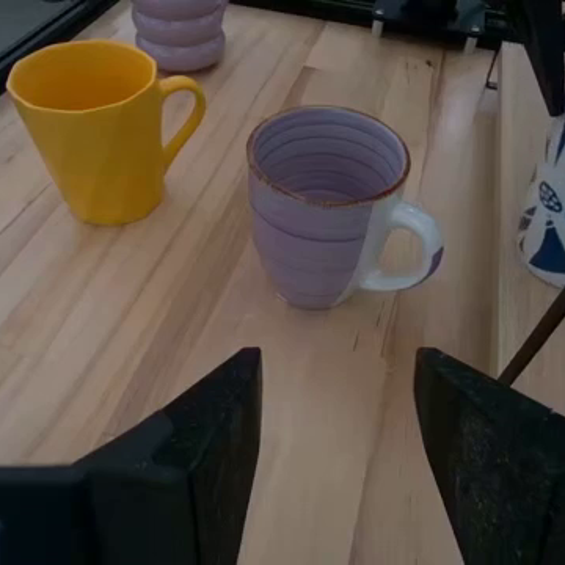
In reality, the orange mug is 4 inches wide.
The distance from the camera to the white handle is 10 inches.
